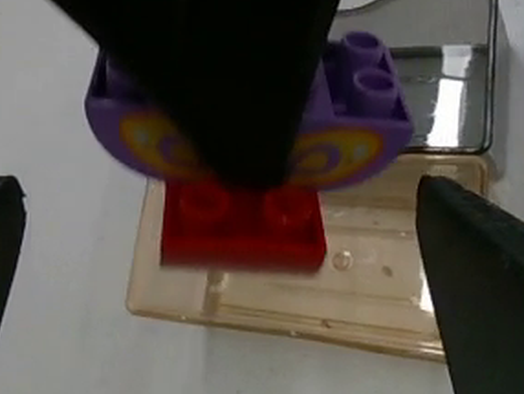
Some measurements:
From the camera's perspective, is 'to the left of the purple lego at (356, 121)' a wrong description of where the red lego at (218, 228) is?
no

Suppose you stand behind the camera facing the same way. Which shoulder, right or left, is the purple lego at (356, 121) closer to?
right

